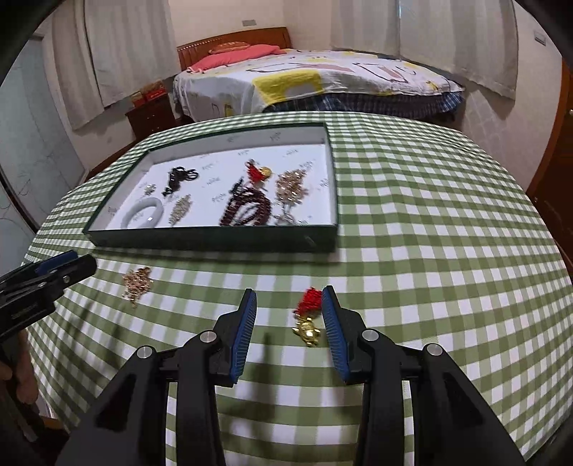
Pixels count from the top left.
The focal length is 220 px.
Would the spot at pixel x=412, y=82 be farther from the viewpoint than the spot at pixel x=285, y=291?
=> Yep.
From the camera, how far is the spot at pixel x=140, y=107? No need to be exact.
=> 142 centimeters.
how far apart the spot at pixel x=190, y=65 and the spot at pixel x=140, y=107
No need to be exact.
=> 71 centimeters.
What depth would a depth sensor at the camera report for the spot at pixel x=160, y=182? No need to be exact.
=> 30 centimeters.
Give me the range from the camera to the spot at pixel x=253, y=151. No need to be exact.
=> 31 centimeters.
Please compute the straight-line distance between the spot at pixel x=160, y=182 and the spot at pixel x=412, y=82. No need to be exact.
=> 112 centimeters.
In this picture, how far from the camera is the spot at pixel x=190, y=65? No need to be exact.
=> 159 centimeters.
